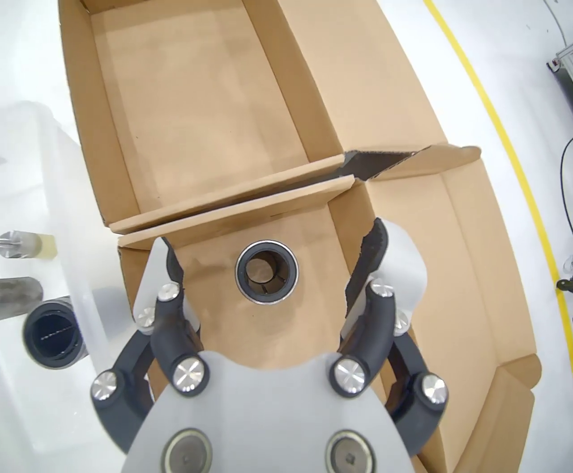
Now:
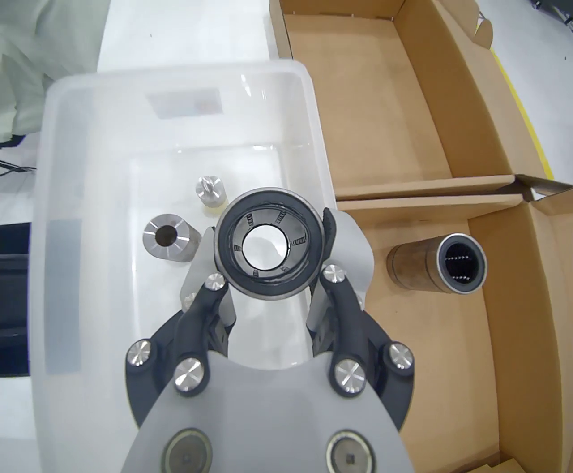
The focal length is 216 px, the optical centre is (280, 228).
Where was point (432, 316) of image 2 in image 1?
[293, 312]
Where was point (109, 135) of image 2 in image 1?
out of view
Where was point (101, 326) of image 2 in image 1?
out of view
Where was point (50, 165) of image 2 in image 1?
out of view
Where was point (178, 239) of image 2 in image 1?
out of view
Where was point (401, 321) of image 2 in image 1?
[259, 324]
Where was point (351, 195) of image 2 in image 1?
[136, 222]
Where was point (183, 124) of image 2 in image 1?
out of view
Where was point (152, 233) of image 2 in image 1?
out of view
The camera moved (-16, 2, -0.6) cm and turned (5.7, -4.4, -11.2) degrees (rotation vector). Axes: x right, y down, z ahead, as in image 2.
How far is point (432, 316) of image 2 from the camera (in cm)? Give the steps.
Match in image 1: (293, 312)
Lens distortion: too large to triangulate
Depth ≈ 23.2 cm
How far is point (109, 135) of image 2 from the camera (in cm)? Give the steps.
Match in image 1: out of view, so can't triangulate
Depth ≈ 20.0 cm
